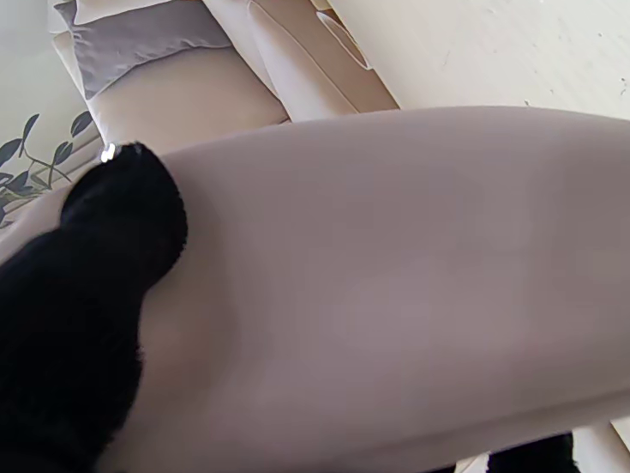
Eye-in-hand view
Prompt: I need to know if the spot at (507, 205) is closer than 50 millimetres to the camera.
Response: No.

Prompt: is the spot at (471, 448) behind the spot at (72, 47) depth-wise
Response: No.

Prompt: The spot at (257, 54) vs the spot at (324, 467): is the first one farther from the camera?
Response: Yes.

